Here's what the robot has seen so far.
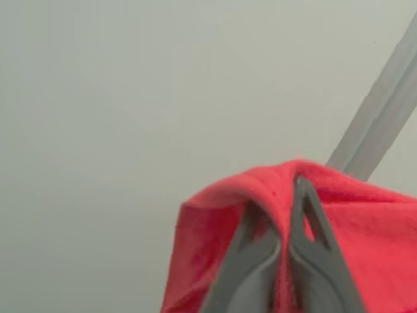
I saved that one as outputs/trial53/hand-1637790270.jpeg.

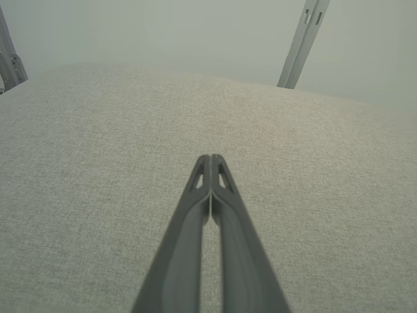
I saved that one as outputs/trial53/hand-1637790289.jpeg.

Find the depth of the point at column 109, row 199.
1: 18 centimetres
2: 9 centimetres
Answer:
1
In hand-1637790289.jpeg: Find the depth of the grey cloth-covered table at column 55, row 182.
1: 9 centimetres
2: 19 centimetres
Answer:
2
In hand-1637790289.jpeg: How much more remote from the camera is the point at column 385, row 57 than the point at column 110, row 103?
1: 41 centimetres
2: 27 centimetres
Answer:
1
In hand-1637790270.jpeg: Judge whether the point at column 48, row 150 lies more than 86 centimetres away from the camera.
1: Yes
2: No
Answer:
2
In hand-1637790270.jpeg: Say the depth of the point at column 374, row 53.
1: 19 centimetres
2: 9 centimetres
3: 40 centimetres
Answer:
3
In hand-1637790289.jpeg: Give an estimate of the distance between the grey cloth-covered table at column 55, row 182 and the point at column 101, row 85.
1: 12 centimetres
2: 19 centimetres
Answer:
2
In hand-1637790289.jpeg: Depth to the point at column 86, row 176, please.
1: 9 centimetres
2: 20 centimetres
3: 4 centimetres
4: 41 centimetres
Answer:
2
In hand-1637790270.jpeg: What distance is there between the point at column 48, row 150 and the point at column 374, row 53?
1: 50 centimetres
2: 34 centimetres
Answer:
2
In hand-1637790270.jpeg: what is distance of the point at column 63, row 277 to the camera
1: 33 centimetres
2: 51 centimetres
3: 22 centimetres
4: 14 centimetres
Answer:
2
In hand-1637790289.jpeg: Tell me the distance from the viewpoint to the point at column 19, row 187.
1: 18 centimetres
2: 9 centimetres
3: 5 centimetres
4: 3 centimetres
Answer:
1
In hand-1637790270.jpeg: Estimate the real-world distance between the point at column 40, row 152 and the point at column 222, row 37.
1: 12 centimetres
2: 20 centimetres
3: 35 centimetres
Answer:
2
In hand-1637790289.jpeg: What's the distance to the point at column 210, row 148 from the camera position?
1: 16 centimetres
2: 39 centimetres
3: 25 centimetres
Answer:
3
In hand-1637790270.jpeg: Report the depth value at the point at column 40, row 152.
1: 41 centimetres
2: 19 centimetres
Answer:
1
